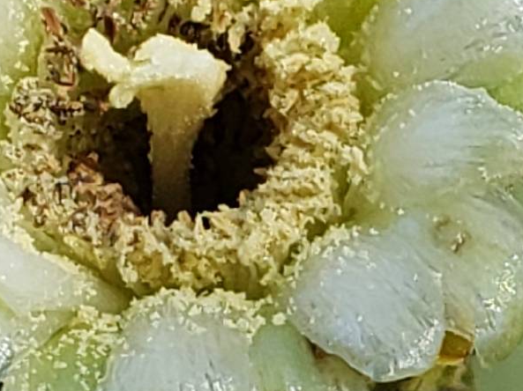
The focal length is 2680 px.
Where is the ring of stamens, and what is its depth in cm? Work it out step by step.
Pixel: (235, 149)
Edge pixels: (8, 180), (354, 85)
Size in the image = √((354 − 8)² + (180 − 85)²) = 359 px
Actual size ≈ 1.4 cm
Distance = focal length × actual size ÷ size in the image = 2680 × 1.4 ÷ 359 = 10.5 cm
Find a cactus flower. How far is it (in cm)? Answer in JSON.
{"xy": [185, 121], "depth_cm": 10.1}
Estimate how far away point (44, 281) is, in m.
0.097
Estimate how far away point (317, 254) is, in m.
0.097
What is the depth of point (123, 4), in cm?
10.3
